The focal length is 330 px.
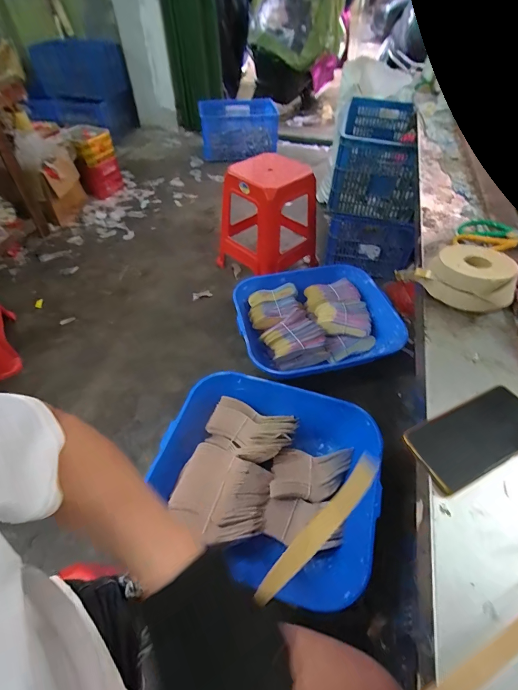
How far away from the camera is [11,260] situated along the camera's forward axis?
1.820 metres

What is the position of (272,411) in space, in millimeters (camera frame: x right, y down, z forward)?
(47, 225, 1127)

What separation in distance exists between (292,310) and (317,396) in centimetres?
44.5

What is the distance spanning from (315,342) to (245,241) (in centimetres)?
85.4

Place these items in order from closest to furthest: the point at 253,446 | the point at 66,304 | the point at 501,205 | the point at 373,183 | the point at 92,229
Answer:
the point at 501,205
the point at 253,446
the point at 373,183
the point at 66,304
the point at 92,229

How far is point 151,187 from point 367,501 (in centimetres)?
228.5

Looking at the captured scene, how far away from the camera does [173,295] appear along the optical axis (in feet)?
5.411

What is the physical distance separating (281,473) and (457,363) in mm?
680

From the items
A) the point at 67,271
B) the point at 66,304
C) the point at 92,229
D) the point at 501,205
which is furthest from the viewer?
the point at 92,229

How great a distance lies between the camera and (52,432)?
0.262m

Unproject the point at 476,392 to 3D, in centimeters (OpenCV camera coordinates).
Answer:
(27.5, 6.0, 42.2)

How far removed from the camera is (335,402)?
3.478ft

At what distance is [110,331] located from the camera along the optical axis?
1.417 m

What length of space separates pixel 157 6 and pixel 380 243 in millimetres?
2015

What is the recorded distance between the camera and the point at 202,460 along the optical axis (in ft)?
3.165

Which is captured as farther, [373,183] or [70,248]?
[70,248]

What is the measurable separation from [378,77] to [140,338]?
169.6 cm

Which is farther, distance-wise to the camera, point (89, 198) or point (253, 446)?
point (89, 198)

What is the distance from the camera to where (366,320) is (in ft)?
4.312

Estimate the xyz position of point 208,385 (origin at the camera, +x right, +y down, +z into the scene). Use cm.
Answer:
(-16.7, 13.4, 109.6)

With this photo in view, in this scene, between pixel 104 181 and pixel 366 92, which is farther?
pixel 104 181

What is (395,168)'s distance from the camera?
4.312 ft

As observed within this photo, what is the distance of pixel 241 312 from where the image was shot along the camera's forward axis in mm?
1351
